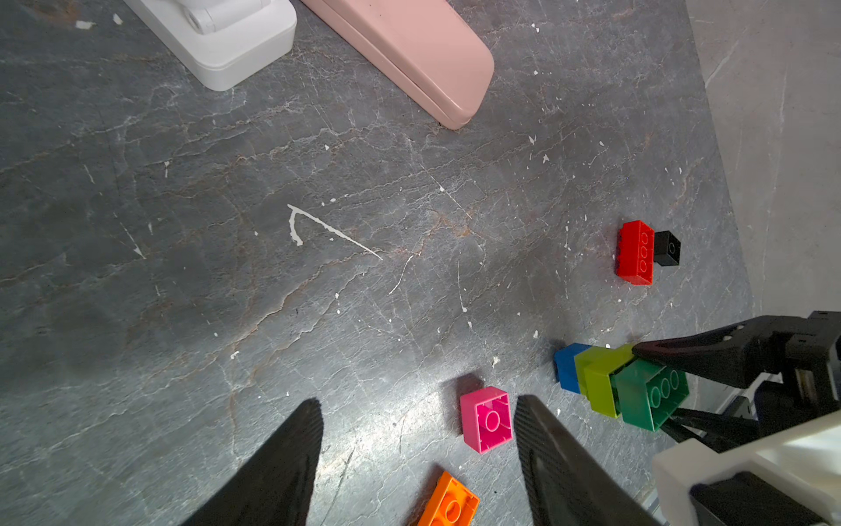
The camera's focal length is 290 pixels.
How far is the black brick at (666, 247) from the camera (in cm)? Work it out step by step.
Real size: about 4.3 cm
Edge pixels: (666, 266), (667, 230)
Apparent size = sqrt((667 - 666)^2 + (266 - 230)^2) = 36 px
Depth = focal length * real size / apparent size = 290 * 4.3 / 36 = 34.6 cm
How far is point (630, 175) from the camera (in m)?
0.38
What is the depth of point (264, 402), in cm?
16.6
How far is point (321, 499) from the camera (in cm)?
17.3
